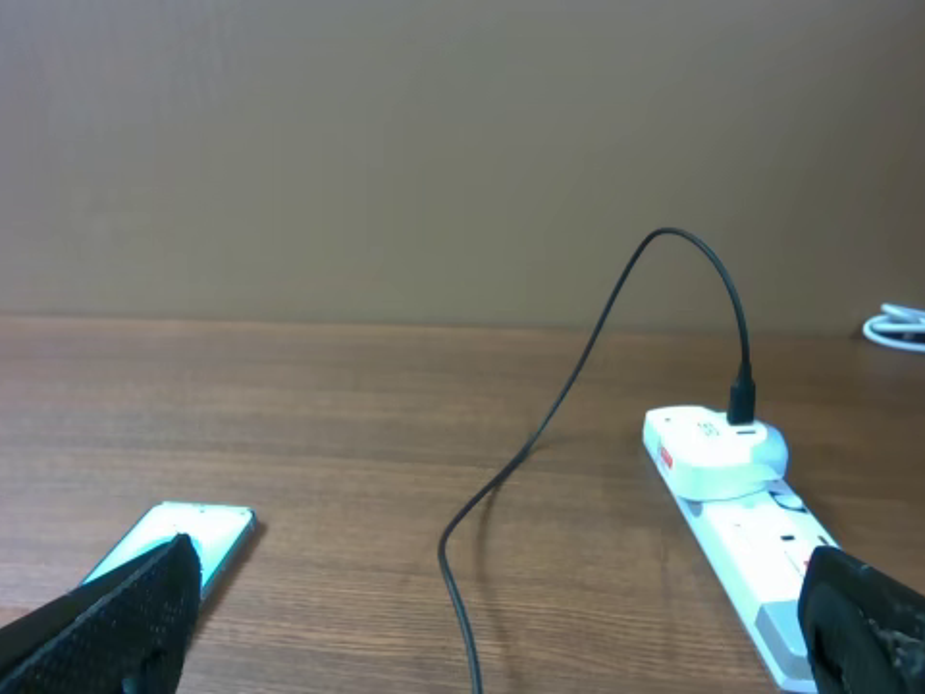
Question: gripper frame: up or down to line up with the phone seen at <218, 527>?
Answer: down

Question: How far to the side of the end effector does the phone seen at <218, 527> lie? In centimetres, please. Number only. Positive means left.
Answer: 16.5

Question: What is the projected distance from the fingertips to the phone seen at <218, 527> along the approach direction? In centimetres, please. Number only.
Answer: 21.2

